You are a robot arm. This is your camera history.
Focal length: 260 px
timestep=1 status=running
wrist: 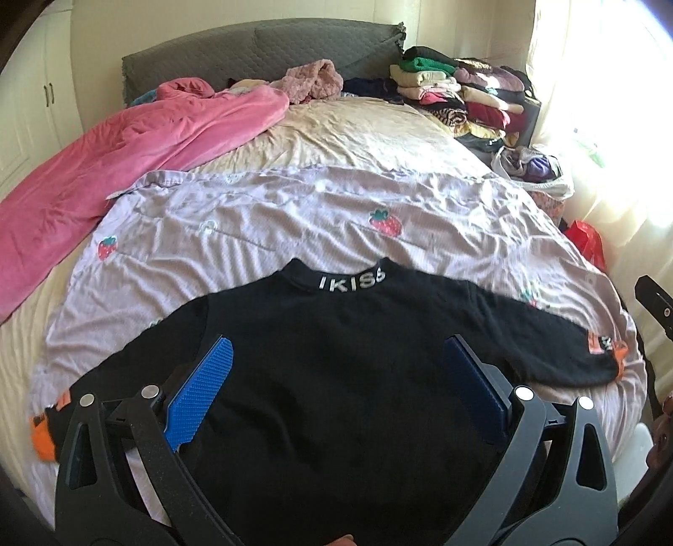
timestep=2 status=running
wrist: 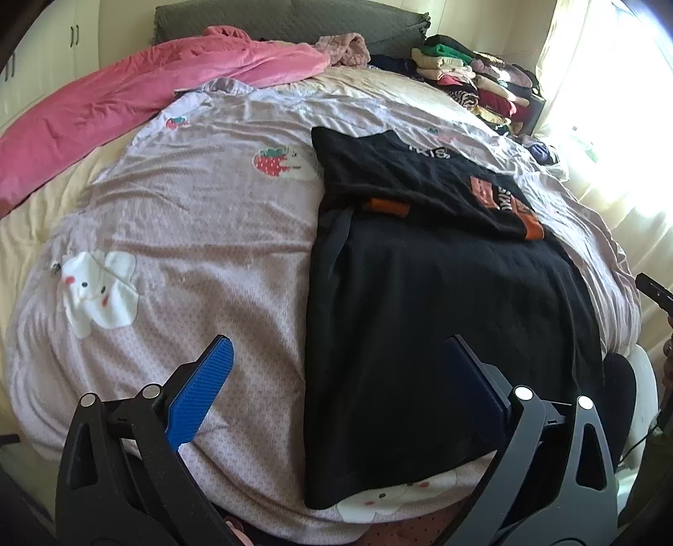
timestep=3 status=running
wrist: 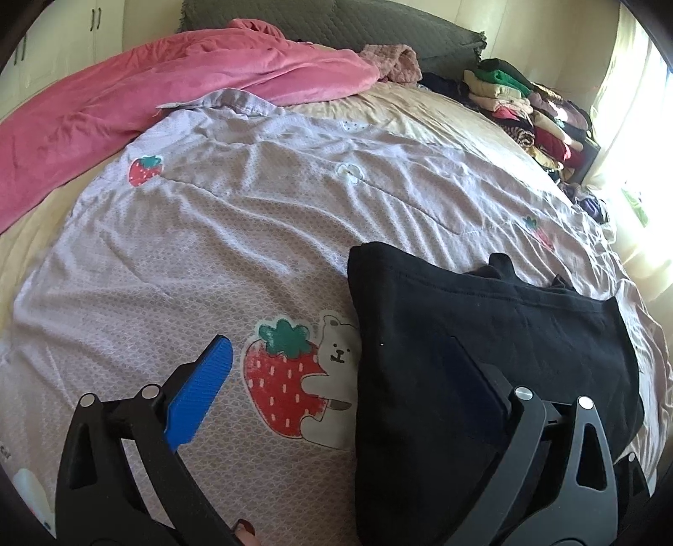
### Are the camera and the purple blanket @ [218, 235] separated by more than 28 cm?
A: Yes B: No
B

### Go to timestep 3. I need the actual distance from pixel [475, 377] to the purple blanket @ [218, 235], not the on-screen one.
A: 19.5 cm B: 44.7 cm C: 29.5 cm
A

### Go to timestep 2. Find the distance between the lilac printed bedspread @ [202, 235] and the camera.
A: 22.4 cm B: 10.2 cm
A

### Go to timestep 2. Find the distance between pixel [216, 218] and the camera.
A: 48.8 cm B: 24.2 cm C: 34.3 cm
B

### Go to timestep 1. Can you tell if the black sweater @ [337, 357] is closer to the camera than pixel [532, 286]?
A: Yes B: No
A

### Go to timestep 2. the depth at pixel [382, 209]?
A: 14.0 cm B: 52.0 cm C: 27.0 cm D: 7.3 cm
C

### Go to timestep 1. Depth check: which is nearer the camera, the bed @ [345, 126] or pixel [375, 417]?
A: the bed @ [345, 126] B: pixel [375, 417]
B

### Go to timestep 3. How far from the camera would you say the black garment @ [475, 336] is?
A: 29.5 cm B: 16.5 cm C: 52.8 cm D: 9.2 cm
B

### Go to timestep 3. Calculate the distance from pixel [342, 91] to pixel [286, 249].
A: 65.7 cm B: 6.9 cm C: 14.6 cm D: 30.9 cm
A

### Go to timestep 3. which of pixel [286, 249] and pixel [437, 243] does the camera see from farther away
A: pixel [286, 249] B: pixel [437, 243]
B

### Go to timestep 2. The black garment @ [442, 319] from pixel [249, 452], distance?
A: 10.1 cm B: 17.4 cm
B

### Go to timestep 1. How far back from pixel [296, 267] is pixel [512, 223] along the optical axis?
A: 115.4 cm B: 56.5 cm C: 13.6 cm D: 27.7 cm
C

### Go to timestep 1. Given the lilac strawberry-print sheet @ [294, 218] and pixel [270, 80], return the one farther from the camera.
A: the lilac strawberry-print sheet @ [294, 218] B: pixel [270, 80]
B

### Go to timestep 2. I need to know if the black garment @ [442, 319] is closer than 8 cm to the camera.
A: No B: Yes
A

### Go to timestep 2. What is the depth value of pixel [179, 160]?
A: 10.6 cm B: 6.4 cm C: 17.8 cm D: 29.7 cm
D

